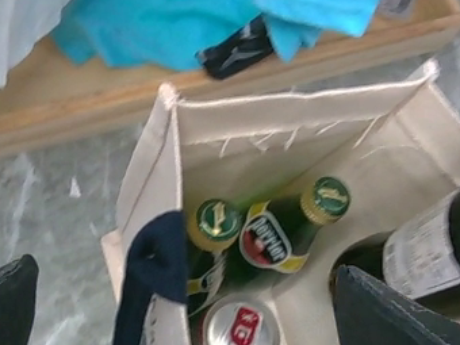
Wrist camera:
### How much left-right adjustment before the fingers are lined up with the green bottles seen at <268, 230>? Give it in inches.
1.8 inches to the right

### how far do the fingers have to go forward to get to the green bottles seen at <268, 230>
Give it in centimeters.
13.9 centimeters

